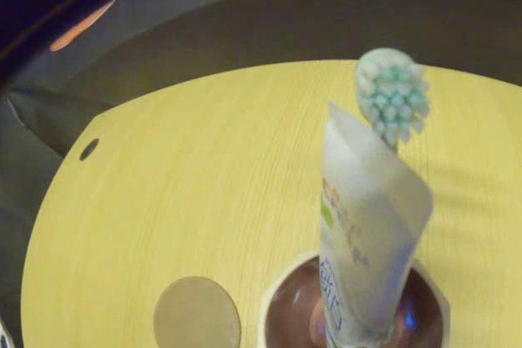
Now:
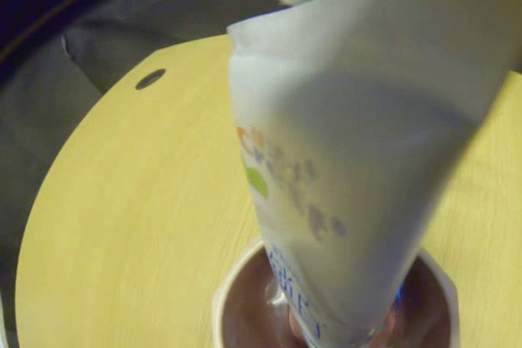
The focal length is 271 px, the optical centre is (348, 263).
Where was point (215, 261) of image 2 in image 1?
[122, 293]
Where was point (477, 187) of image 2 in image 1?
[296, 196]
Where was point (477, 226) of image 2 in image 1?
[293, 233]
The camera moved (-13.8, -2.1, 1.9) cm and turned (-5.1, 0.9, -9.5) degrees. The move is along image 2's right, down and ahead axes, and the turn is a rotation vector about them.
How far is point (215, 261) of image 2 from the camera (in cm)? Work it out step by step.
Match in image 1: (122, 293)
Lens distortion: too large to triangulate
Depth by eye ≈ 18.1 cm
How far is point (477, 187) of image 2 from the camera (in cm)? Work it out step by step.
Match in image 1: (296, 196)
Lens distortion: too large to triangulate
Depth by eye ≈ 19.4 cm
